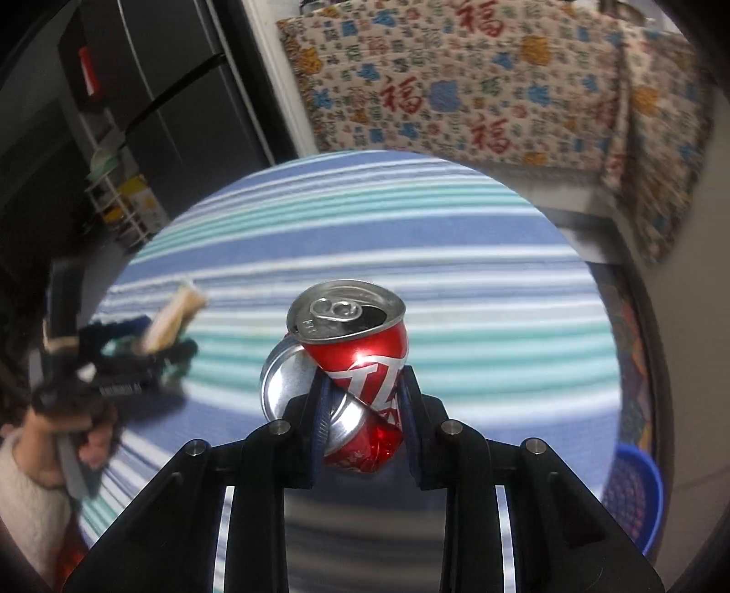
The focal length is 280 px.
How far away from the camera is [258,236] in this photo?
31.3cm

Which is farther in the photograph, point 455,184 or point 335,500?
point 455,184

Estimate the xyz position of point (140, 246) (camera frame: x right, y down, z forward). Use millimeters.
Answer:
(-1638, -405, 1573)

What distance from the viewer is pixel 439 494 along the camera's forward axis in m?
0.119

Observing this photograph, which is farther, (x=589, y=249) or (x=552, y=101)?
(x=589, y=249)

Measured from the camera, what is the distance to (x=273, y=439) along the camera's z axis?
70 millimetres

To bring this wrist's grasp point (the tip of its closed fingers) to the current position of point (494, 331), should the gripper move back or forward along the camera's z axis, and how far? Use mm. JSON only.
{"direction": "forward", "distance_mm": 46}

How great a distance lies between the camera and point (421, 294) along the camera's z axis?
208 millimetres

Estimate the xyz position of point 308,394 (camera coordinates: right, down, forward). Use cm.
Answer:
(-1.9, 3.3, 9.6)

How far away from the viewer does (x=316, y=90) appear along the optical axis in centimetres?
65.9

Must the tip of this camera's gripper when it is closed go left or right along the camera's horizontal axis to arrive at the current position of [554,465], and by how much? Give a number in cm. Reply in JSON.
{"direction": "right", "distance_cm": 5.2}

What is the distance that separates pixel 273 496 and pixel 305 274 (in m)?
0.213

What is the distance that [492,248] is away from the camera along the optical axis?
225 millimetres

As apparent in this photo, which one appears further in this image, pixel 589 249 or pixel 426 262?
pixel 589 249

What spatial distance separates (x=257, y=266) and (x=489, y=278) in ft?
0.725

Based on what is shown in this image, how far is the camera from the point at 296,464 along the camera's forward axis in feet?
0.213

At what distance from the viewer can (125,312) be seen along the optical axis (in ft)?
0.952

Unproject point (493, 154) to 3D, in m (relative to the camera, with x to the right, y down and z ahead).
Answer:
(0.385, -0.430, 0.680)

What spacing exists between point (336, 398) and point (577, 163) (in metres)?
0.927

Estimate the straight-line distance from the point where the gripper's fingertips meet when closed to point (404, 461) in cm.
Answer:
5.7

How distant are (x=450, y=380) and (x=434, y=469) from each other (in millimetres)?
104

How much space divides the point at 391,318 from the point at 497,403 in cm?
9.0

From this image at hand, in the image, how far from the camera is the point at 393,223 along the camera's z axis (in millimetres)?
274

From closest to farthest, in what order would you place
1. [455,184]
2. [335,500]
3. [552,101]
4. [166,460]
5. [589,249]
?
1. [335,500]
2. [166,460]
3. [455,184]
4. [552,101]
5. [589,249]

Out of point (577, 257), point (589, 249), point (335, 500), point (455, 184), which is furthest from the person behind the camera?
point (589, 249)

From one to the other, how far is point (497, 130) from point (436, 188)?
548 millimetres

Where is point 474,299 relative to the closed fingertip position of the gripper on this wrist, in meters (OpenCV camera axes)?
(0.081, -0.038, 0.066)
